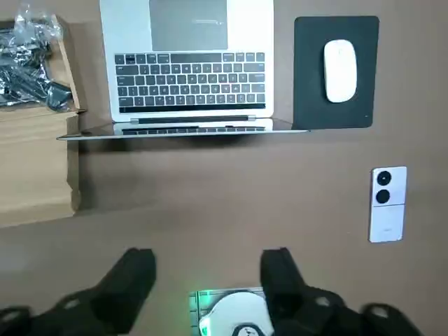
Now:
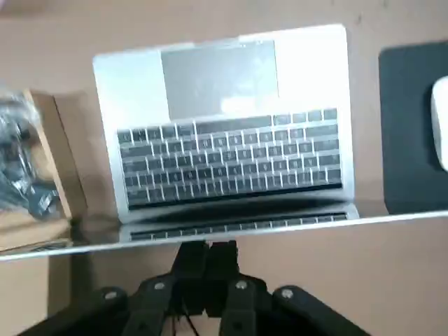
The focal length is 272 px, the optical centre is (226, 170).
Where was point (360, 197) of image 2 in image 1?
[276, 116]
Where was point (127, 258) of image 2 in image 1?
[115, 148]
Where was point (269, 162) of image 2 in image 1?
[218, 85]
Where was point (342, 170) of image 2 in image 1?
[266, 95]
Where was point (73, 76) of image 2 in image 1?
[83, 11]
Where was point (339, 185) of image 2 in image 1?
[263, 105]
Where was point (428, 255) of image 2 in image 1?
[318, 159]
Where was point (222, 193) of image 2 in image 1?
[185, 104]
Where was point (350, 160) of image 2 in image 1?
[271, 89]
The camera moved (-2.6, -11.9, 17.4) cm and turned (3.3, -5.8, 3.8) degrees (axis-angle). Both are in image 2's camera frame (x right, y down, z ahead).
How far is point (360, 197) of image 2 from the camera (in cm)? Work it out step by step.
Same point in image 1: (276, 116)
Lens distortion: small
Corrected for the turn = (276, 116) rotated by (-3.3, 5.8, -3.8) degrees = (301, 127)
Shift in y = 127 − 197 = -70 px
Pixels from centre = 127 − 170 = -43 px
Depth = (focal length × move down − pixels from centre × move ahead) / shift = (272 × (-11.9) − (-43) × 17.4) / (-70) = (-3236.8 − (-748.2)) / (-70) = -2488.6 / (-70) = 35.6 cm
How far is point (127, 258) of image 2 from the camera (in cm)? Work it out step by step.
Same point in image 1: (115, 148)
Lens distortion: small
Corrected for the turn = (115, 148) rotated by (-3.3, 5.8, -3.8) degrees = (145, 170)
Shift in y = 170 − 258 = -88 px
Pixels from centre = 170 − 170 = 0 px
Depth = (focal length × move down − pixels from centre × move ahead) / shift = (272 × (-11.9) − 0 × 17.4) / (-88) = (-3236.8 − 0) / (-88) = -3236.8 / (-88) = 36.8 cm
